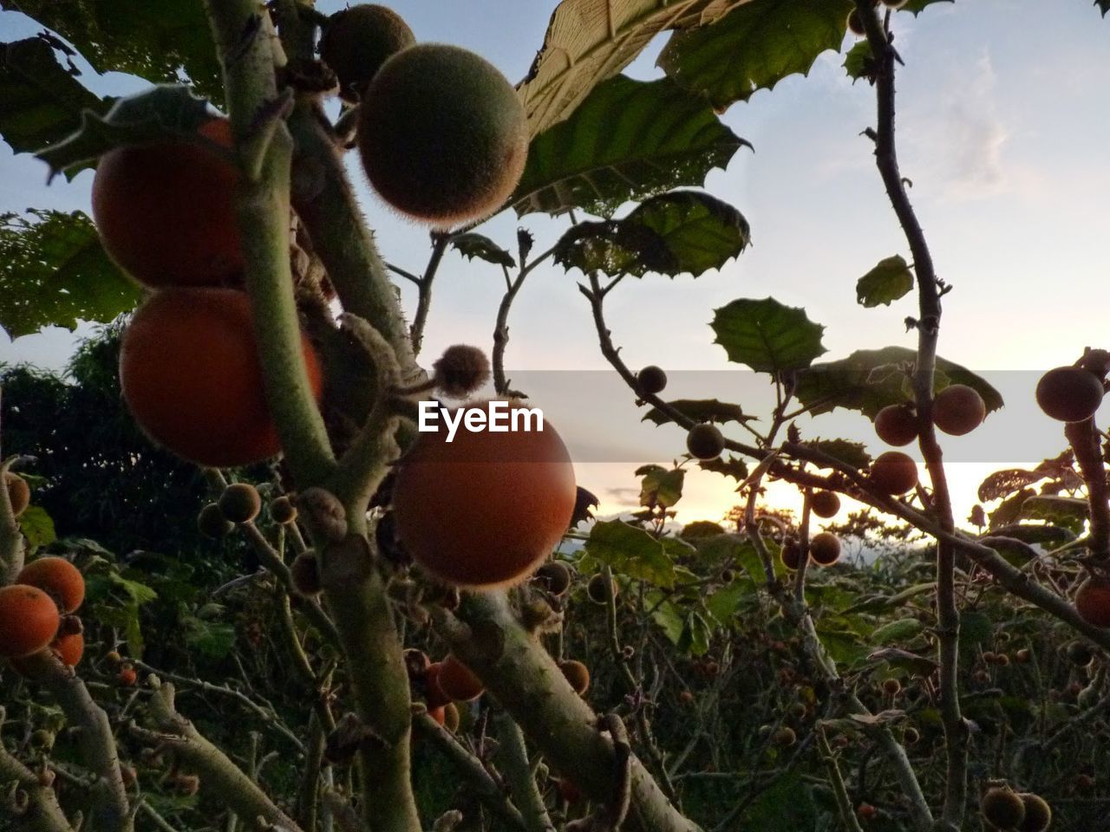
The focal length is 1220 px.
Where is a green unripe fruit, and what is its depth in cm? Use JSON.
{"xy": [442, 134], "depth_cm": 35.1}
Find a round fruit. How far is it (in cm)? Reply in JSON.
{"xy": [202, 377], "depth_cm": 32.5}
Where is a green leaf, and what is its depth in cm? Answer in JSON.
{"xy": [624, 149], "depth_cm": 60.2}
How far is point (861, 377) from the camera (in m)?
0.775
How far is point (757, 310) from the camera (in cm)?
79.7
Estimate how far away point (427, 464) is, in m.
0.314
